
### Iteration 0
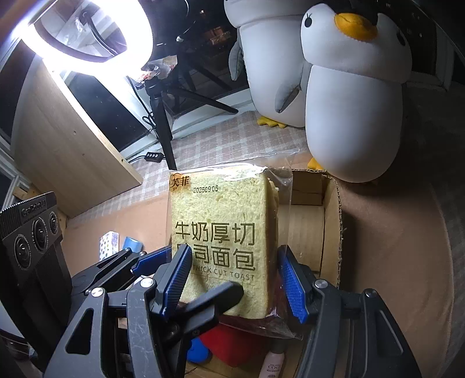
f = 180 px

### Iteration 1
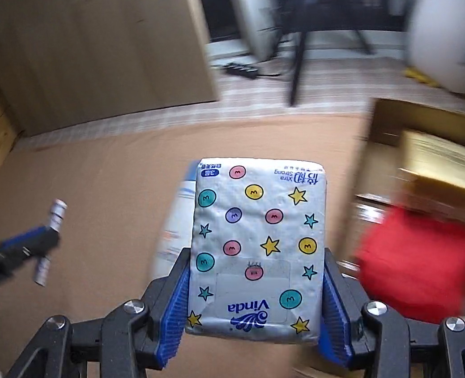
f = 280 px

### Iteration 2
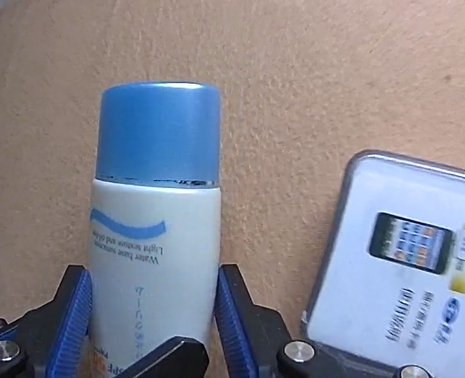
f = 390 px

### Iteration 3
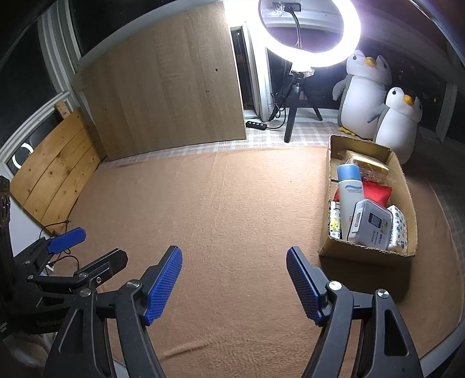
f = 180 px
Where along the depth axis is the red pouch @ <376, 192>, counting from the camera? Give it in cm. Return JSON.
{"answer_cm": 23.5}
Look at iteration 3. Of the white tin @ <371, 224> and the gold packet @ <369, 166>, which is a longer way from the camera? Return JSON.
{"answer": "gold packet"}
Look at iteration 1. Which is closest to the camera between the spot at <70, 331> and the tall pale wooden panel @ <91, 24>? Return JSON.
{"answer": "spot at <70, 331>"}
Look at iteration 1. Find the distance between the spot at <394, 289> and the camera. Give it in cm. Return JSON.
{"answer_cm": 15.0}
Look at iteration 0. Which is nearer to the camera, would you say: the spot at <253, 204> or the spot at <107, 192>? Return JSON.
{"answer": "spot at <253, 204>"}
